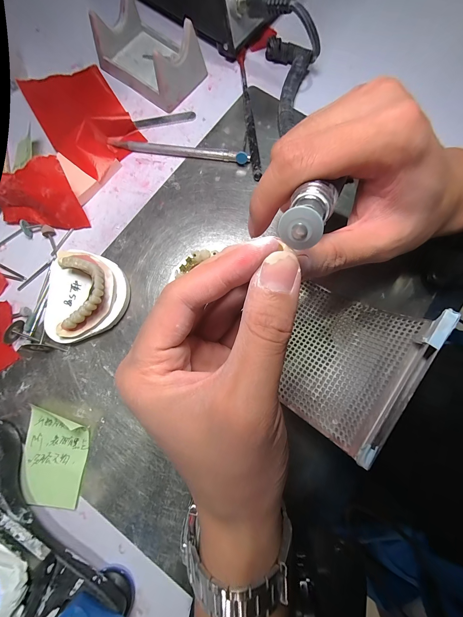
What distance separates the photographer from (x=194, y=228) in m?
0.229

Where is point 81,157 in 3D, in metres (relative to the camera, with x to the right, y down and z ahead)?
(-0.142, -0.142, 0.233)

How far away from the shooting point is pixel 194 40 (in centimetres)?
23.6

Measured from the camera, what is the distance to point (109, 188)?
9.51 inches

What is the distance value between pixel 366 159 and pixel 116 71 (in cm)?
30.5

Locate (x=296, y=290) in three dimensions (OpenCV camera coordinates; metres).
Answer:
(0.026, -0.007, 0.099)

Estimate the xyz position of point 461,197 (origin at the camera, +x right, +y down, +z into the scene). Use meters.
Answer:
(0.128, -0.061, 0.137)

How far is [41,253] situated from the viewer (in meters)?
0.230

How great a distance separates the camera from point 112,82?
0.268m

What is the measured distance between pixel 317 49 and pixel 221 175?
0.145 meters

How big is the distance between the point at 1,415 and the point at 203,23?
41.8 cm

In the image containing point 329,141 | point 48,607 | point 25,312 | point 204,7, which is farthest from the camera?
point 204,7

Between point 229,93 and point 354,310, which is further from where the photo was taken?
point 229,93

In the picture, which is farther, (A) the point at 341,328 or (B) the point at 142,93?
(B) the point at 142,93

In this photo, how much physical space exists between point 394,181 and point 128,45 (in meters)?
0.331

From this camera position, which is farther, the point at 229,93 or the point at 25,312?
the point at 229,93

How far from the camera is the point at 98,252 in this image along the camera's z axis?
22.8cm

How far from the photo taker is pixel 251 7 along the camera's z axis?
219 millimetres

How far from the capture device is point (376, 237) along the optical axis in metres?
0.119

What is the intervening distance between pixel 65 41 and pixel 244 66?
0.695ft

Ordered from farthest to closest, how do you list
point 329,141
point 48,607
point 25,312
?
point 25,312
point 48,607
point 329,141

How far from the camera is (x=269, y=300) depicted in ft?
0.310

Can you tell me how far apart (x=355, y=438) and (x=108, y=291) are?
0.202 metres
